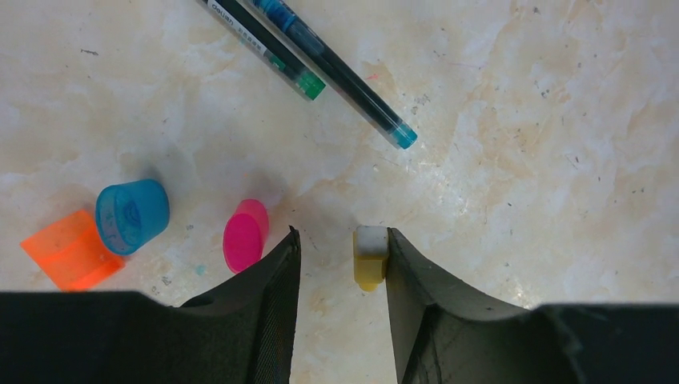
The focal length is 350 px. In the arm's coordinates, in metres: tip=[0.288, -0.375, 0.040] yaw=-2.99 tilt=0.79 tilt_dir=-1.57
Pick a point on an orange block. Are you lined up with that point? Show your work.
Orange block: at (66, 250)
Going straight down, the gripper lands at: (345, 236)
Gap right in the image ~ -0.115 m
Gap up in the image ~ -0.004 m
Image right, in the arm's axes = (cos(yaw), sin(yaw)) = (cos(-2.99), sin(-2.99)) = (-0.989, -0.151)
Image up, in the arm's axes = (-sin(yaw), cos(yaw)) = (0.151, -0.989)
Move = gap right * image right + gap up * image up = -0.115 * (-0.989, -0.151) + (-0.004) * (0.151, -0.989) = (0.113, 0.021) m
Target = tip + move = (0.288, -0.375) + (0.113, 0.021) = (0.401, -0.354) m
Distance to move = sqrt(0.113**2 + 0.021**2) = 0.115 m
Lined up (within 0.02 m)? 0.115 >= 0.02, so no
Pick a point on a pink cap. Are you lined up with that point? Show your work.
Pink cap: at (246, 231)
Going straight down, the gripper lands at: (345, 236)
Gap right in the image ~ -0.041 m
Gap up in the image ~ 0.005 m
Image right, in the arm's axes = (cos(yaw), sin(yaw)) = (cos(-2.99), sin(-2.99)) = (-0.989, -0.151)
Image up, in the arm's axes = (-sin(yaw), cos(yaw)) = (0.151, -0.989)
Move = gap right * image right + gap up * image up = -0.041 * (-0.989, -0.151) + 0.005 * (0.151, -0.989) = (0.041, 0.001) m
Target = tip + move = (0.288, -0.375) + (0.041, 0.001) = (0.329, -0.374) m
Distance to move = sqrt(0.041**2 + 0.001**2) = 0.041 m
Lined up (within 0.02 m)? 0.041 >= 0.02, so no
